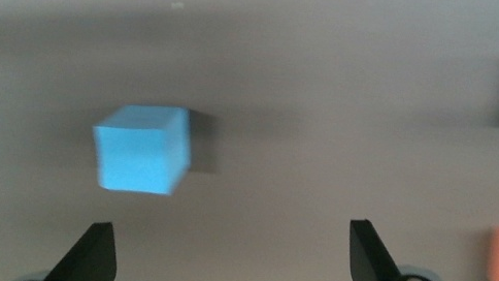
Prompt: how much to nudge the hand left or right for the blue block at x=143, y=141
No need to be exact. Reply in plain English.
Response: I'd say 81 millimeters to the left.

Prompt: What's the along-axis gap between the gripper tips and the blue block at x=143, y=141? No need to be exact. Reply in plain English.
Response: About 160 millimeters along the axis.

